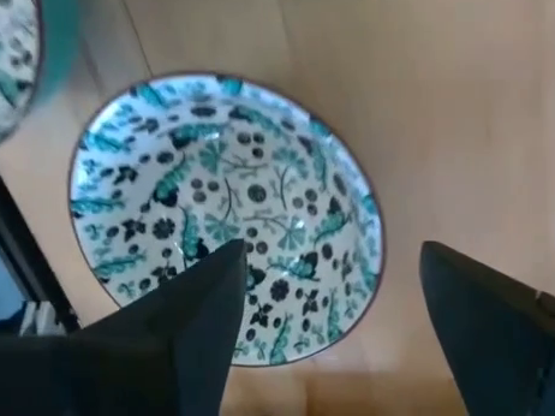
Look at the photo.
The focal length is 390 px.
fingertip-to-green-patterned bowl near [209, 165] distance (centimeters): 9
